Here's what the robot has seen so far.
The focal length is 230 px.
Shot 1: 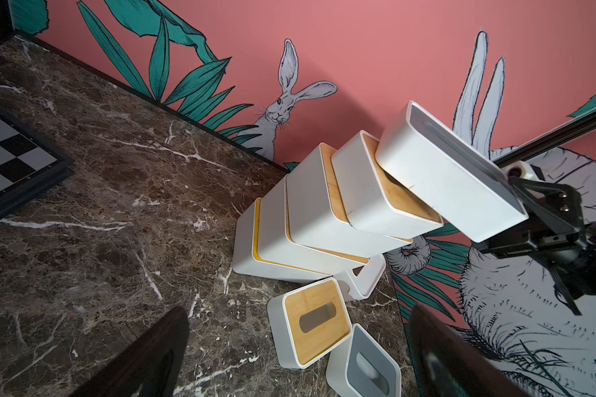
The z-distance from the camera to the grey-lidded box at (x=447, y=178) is 26.6cm.
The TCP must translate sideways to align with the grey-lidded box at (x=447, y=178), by 17.9cm right.
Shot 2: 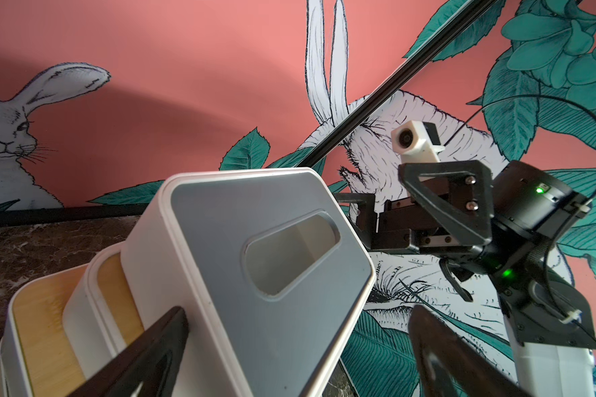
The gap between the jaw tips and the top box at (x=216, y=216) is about 5.9cm.
